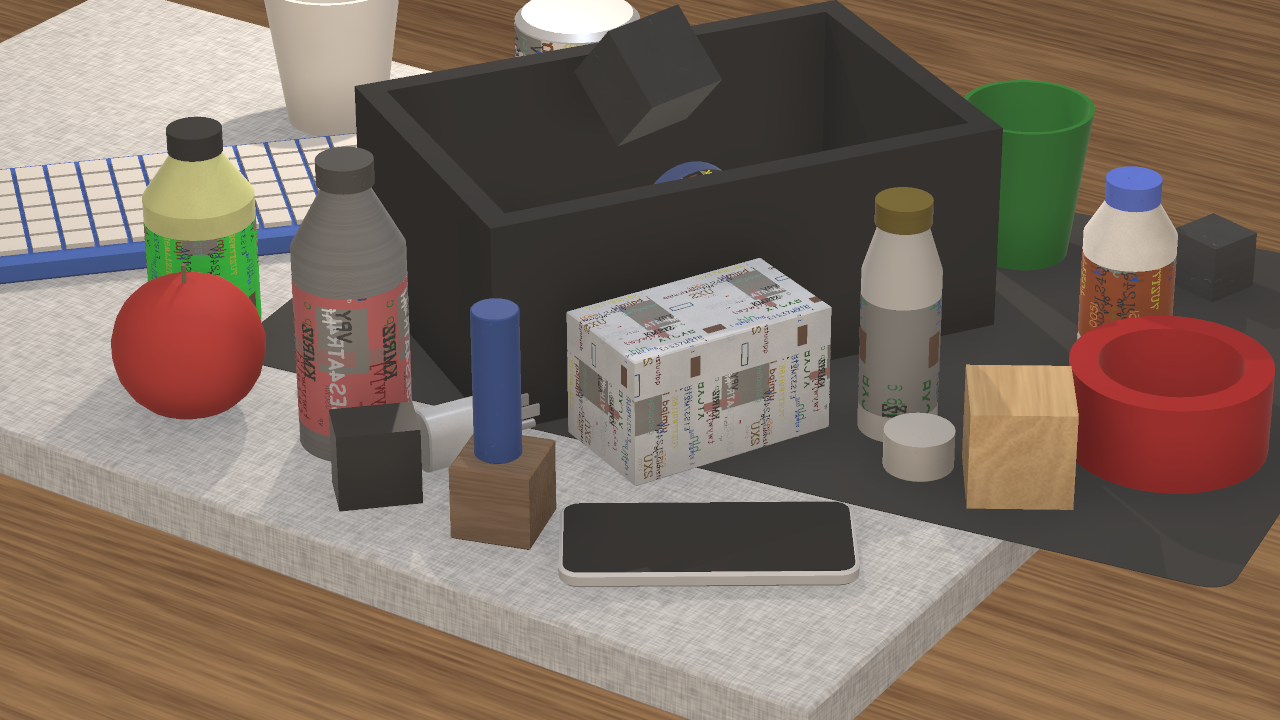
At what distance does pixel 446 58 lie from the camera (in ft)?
13.633

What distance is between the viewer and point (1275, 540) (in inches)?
126.78

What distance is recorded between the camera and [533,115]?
6.938 ft

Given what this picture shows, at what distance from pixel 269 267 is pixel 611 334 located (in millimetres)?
309

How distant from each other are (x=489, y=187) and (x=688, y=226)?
19.7cm

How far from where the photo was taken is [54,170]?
7.288 ft

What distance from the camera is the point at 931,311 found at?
1.928 meters

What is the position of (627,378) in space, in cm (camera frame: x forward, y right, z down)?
(189.5, -0.6, 0.9)

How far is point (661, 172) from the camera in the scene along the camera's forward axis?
216.7 cm

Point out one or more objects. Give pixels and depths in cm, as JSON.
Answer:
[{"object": "cap", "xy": [918, 447], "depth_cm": 191.2}, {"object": "block", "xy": [503, 495], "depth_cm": 185.2}]

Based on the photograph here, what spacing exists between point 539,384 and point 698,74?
21.7 cm

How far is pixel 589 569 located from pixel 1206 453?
326 mm

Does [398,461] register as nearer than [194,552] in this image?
Yes

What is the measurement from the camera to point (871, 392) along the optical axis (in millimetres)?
1950

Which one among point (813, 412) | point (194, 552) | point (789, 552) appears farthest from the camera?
point (194, 552)

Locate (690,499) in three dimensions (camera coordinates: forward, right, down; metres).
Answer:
(1.908, 0.026, 0.071)

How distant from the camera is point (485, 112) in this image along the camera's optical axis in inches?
82.70
